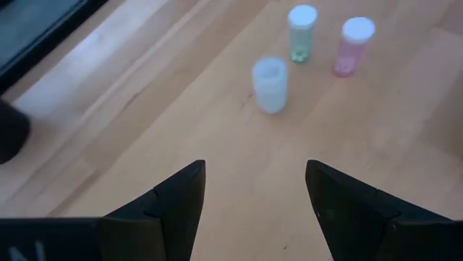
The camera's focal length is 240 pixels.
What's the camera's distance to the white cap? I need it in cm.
~22.7cm

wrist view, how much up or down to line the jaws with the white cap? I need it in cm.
up 8.5cm

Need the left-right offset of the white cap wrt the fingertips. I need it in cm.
right 5.7cm

